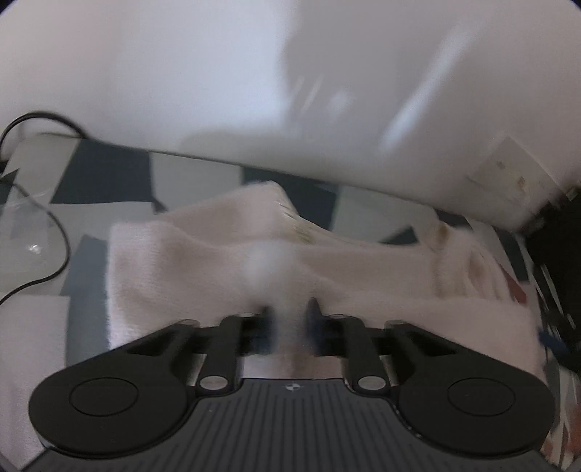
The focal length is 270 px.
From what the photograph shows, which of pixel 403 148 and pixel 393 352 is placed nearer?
pixel 393 352

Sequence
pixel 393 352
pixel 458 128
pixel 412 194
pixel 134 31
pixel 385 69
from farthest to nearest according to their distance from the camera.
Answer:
pixel 412 194, pixel 458 128, pixel 385 69, pixel 134 31, pixel 393 352

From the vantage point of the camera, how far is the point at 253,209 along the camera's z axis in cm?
21.2

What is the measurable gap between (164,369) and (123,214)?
0.185m

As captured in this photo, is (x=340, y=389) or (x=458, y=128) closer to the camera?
(x=340, y=389)

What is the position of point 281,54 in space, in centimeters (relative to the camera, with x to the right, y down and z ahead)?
(-0.8, -15.3, 18.8)

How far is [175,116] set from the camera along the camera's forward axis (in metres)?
0.221

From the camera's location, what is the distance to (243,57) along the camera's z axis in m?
0.186

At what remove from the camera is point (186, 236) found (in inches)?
6.92

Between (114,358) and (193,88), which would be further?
(193,88)

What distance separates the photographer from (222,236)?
0.649 feet

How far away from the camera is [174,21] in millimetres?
147

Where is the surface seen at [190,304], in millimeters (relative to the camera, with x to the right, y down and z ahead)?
(-61, 40, 152)

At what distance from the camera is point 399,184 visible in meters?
0.319

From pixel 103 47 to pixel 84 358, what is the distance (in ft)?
0.818

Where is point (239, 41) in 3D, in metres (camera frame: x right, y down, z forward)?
(-0.042, -0.160, 0.173)

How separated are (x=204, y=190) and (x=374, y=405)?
0.759ft

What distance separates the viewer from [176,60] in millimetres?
177

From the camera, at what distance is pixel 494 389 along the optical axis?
46 mm

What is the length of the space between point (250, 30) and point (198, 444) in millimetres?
243

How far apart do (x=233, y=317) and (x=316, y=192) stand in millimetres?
213

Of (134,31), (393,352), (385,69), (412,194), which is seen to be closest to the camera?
(393,352)

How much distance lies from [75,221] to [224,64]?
18.7 centimetres
